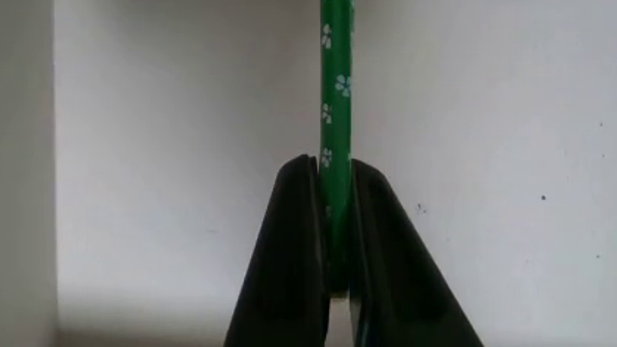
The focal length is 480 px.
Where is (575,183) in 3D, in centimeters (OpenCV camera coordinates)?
(11.7, 0.4, 21.4)

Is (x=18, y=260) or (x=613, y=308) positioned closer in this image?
(x=18, y=260)

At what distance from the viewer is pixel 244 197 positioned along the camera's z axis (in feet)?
0.669

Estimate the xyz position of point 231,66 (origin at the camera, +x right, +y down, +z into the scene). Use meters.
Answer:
(-0.030, -0.040, 0.184)

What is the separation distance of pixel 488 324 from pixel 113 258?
0.594ft

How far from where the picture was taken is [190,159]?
19.6 centimetres

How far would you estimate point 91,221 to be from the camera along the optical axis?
201mm

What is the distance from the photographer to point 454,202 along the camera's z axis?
21.2 centimetres

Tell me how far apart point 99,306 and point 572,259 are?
22.2 centimetres

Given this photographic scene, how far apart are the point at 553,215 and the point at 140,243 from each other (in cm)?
18.4

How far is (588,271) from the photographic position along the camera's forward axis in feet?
0.757

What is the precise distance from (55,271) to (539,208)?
8.51 inches

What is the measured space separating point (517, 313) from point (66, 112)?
22.3 centimetres

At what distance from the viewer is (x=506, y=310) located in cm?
23.6

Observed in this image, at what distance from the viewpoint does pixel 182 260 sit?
213mm

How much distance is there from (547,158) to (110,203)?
187 mm

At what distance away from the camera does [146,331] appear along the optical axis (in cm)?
22.5

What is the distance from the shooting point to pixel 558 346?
0.247 metres

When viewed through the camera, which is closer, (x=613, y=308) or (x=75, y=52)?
(x=75, y=52)

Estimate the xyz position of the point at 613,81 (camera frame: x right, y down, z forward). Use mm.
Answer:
(123, -37, 198)
